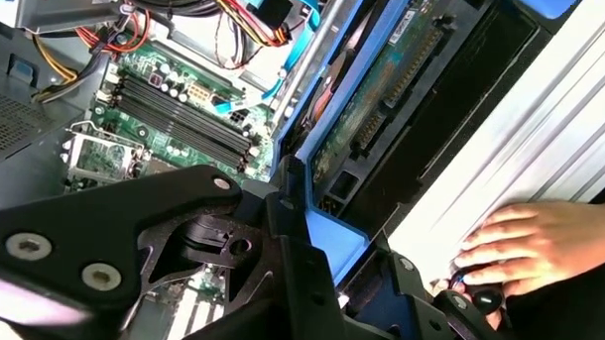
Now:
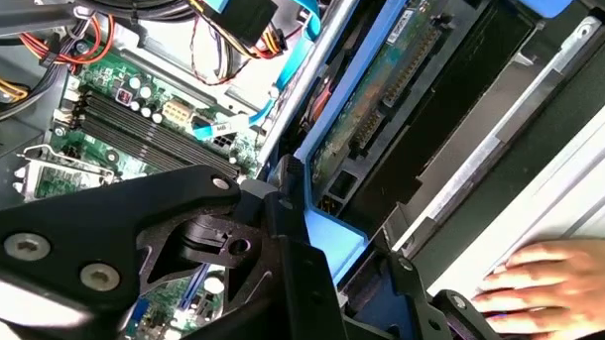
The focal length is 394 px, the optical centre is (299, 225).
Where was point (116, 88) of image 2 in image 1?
[148, 73]
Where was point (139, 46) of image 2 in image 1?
[168, 37]
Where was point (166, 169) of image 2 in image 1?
[187, 142]
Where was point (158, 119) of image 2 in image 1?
[183, 99]
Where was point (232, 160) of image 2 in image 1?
[245, 133]
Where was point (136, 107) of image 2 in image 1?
[165, 89]
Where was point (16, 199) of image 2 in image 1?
[60, 169]
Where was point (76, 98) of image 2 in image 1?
[116, 81]
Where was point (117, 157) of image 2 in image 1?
[147, 132]
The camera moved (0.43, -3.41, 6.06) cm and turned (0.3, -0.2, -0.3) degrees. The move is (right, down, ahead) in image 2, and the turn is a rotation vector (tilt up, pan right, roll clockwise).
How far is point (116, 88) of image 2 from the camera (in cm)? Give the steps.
In image 1: (148, 73)
Lens distortion: small
Corrected for the turn = (148, 73) rotated by (-0.3, 0.2, 0.3) degrees = (151, 75)
Parallax in x = 151 - 116 = 35 px
Pixels from centre = 151 - 299 = -148 px
Depth = (focal length · move right - pixels from centre · move ahead) / parallax = (394 · 0.43 - (-148) · 6.06) / 35 = (169.42 - (-896.88)) / 35 = 1066.3 / 35 = 30.5 cm
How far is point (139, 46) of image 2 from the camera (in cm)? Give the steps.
In image 1: (168, 37)
Lens distortion: small
Corrected for the turn = (168, 37) rotated by (-0.3, 0.2, 0.3) degrees = (171, 39)
Parallax in x = 171 - 139 = 32 px
Pixels from centre = 171 - 299 = -128 px
Depth = (focal length · move right - pixels from centre · move ahead) / parallax = (394 · 0.43 - (-128) · 6.06) / 32 = (169.42 - (-775.68)) / 32 = 945.1 / 32 = 29.5 cm
